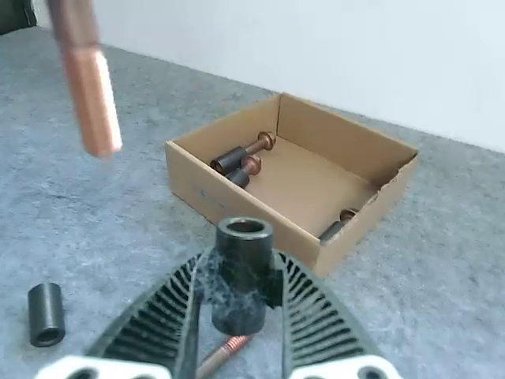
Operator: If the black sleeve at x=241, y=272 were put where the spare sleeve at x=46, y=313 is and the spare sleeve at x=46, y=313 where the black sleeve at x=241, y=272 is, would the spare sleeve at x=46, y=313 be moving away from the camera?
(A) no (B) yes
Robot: (A)
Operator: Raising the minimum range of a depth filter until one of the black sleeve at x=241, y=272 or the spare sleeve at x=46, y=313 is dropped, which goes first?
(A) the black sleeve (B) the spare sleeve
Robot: (A)
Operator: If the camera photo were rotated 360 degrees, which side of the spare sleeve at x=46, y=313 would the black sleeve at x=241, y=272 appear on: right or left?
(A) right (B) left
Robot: (A)
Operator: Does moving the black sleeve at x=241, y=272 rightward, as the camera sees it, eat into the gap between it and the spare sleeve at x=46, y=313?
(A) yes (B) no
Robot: (B)
